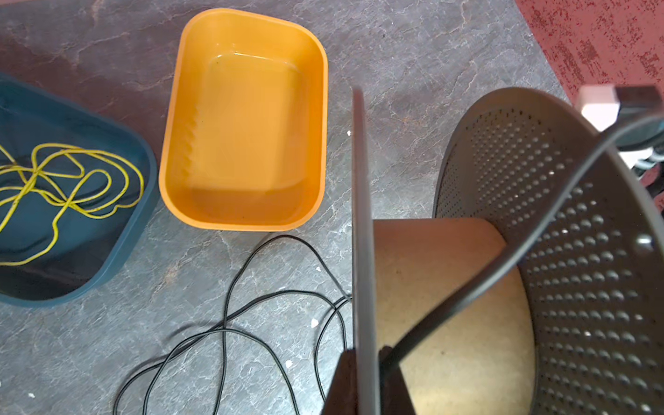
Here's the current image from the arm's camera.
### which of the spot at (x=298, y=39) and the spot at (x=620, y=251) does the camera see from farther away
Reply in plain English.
Of the spot at (x=298, y=39) and the spot at (x=620, y=251), the more remote from the camera is the spot at (x=298, y=39).

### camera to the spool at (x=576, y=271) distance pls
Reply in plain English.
The depth of the spool at (x=576, y=271) is 8.4 cm.

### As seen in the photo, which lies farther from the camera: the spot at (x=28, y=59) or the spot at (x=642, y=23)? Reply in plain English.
In terms of distance to the camera, between the spot at (x=28, y=59) and the spot at (x=642, y=23) the larger belongs to the spot at (x=642, y=23).

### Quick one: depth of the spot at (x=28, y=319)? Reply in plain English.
The range from the camera to the spot at (x=28, y=319) is 34.8 cm.

